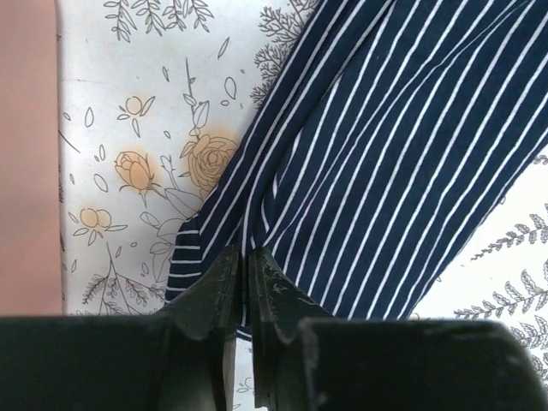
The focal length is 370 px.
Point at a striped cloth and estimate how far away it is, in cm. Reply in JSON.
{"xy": [427, 90], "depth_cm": 13.2}
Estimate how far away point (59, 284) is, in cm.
19.5
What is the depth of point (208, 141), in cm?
15.9
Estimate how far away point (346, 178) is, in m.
0.15
